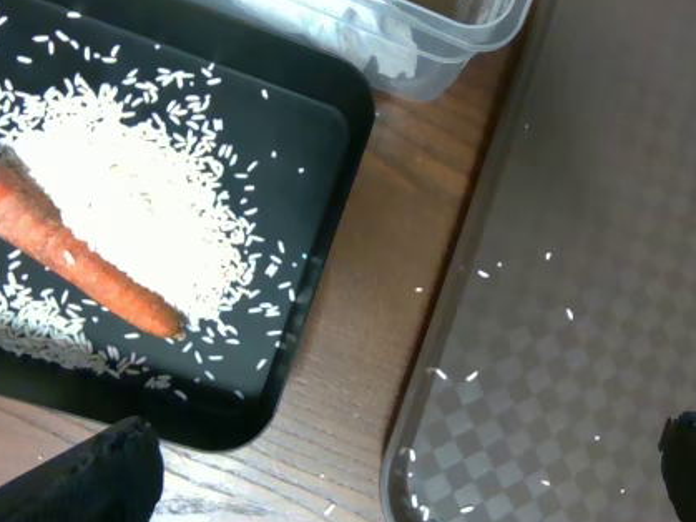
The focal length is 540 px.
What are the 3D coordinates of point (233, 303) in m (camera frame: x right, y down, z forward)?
(-0.057, 0.021, 0.280)

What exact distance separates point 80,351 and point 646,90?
1.112 ft

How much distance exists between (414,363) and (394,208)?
0.084 metres

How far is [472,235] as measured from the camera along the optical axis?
289 mm

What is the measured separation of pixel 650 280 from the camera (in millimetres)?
293

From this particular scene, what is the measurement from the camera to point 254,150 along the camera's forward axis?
286mm

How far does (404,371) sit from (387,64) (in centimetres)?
15.7

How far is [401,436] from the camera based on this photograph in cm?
28.0

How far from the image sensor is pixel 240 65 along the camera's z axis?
0.284 meters

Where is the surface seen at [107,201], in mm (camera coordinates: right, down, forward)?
(-117, -29, 278)

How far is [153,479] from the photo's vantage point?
0.334 ft

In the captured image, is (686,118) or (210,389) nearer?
(210,389)

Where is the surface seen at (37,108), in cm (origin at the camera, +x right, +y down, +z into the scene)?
(-15.2, -7.5, 28.2)

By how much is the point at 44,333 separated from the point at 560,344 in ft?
0.860

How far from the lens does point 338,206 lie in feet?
0.921

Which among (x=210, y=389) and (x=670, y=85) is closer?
(x=210, y=389)

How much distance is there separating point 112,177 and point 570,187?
0.796 ft

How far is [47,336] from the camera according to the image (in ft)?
0.900

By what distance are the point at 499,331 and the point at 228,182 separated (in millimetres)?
163

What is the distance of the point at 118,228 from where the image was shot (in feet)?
0.910
